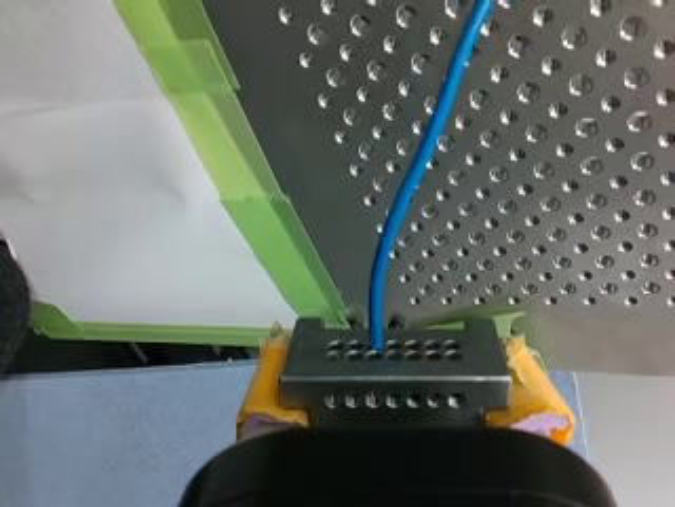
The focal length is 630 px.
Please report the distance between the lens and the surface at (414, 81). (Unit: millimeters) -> Maybe 268 millimetres.
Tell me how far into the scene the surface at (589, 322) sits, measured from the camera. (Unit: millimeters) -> Depth: 345 millimetres.
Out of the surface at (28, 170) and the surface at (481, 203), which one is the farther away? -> The surface at (28, 170) is further.
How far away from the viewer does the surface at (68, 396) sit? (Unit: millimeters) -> Maybe 562 millimetres.
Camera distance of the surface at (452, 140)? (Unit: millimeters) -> Approximately 289 millimetres.
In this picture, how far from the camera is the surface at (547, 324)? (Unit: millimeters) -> The camera is 358 millimetres from the surface at (547, 324).
